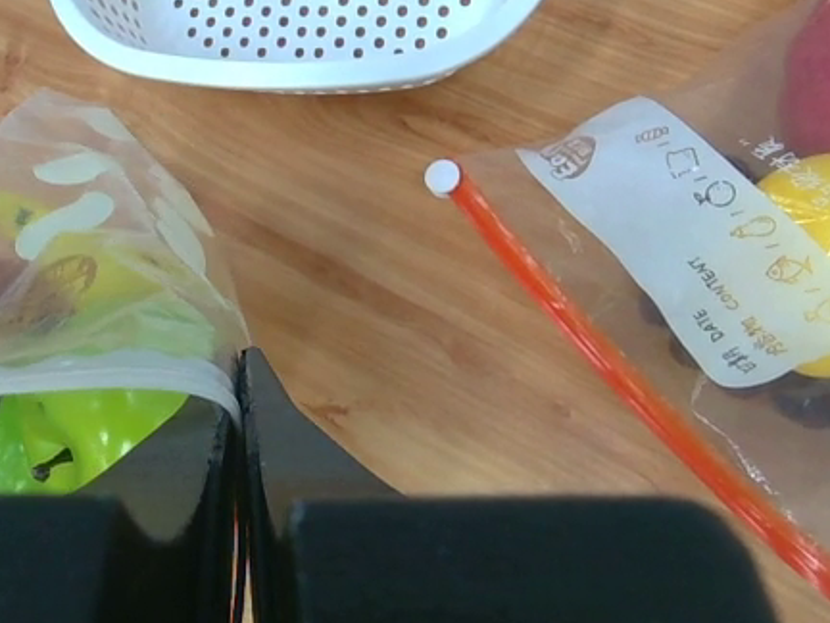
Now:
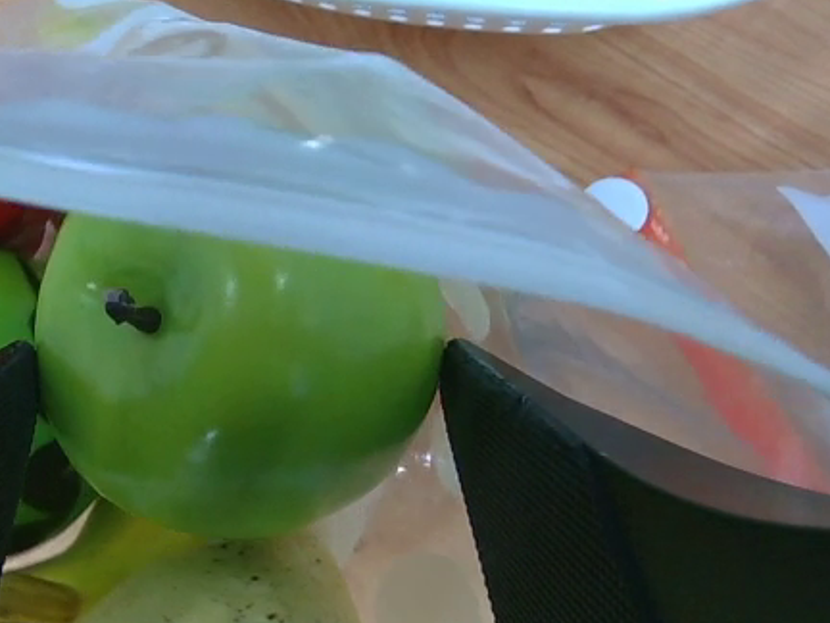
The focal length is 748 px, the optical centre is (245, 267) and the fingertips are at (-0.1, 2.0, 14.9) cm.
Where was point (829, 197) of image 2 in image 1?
[535, 150]
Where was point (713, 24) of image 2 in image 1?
[503, 68]
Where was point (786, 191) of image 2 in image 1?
[520, 151]
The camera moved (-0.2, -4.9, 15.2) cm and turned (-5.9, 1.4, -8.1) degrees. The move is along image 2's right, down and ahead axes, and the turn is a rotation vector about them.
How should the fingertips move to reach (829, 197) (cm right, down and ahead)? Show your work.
Match in image 1: (535, 150)
Lens distortion: small
With the camera's turn undone = (535, 150) rotated by (5.9, -1.4, 8.1) degrees = (539, 113)
Disparity in x = 539 - 829 = -290 px
Pixels from centre = 539 - 245 = 294 px
Depth = (focal length * move right - pixels from centre * move ahead) / disparity = (748 * (-0.2) - 294 * 15.2) / (-290) = (-149.6 - 4468.8) / (-290) = -4618.4 / (-290) = 15.9 cm
Right of the camera ≈ 12.6 cm
Down from the camera ≈ -1.5 cm
From the fingertips = (right, down, depth) - fingertips = (12.6, -1.5, 15.9) - (-0.1, 2.0, 14.9) = (12.7, -3.5, 1.0) cm
Between the fingers? no
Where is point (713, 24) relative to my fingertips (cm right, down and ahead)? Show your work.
Match in image 1: (503, 68)
Lens distortion: small
With the camera's turn undone = (503, 68) rotated by (5.9, -1.4, 8.1) degrees = (522, 24)
Disparity in x = 522 - 713 = -191 px
Pixels from centre = 522 - 245 = 277 px
Depth = (focal length * move right - pixels from centre * move ahead) / disparity = (748 * (-0.2) - 277 * 15.2) / (-191) = (-149.6 - 4210.4) / (-191) = -4360 / (-191) = 22.8 cm
Right of the camera ≈ 14.5 cm
Down from the camera ≈ -7.6 cm
From the fingertips = (right, down, depth) - fingertips = (14.5, -7.6, 22.8) - (-0.1, 2.0, 14.9) = (14.6, -9.6, 7.9) cm
Between the fingers? no
